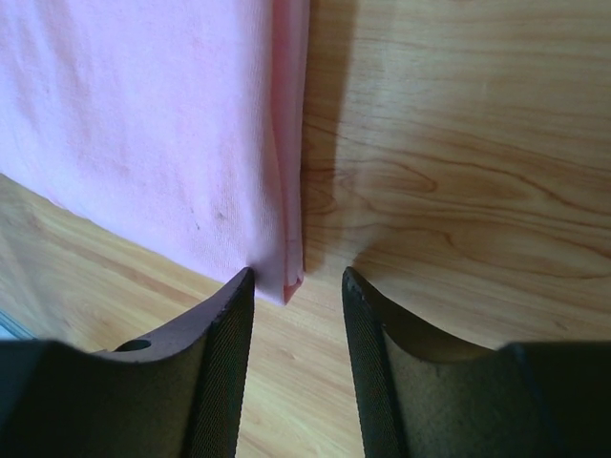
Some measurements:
**Question:** How far is it from the fingertips to the pink cloth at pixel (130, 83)?
**Answer:** About 9.8 cm

